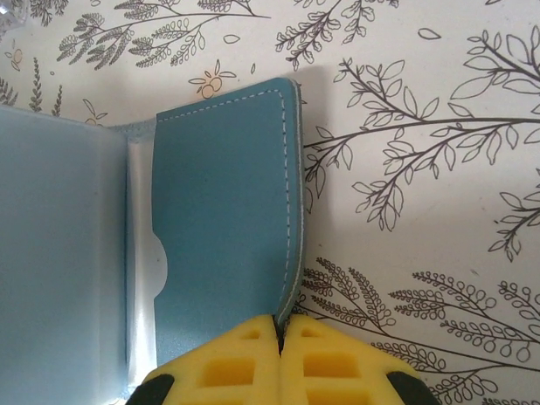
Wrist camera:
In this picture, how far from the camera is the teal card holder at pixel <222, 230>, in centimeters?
10.1 centimeters
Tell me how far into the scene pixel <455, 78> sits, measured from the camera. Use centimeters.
8.2 centimeters
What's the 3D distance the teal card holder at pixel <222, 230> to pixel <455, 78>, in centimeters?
7.3 centimeters
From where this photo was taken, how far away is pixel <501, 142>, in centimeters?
7.7 centimeters
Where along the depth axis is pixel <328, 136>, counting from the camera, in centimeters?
9.6 centimeters
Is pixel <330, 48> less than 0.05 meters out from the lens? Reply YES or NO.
NO
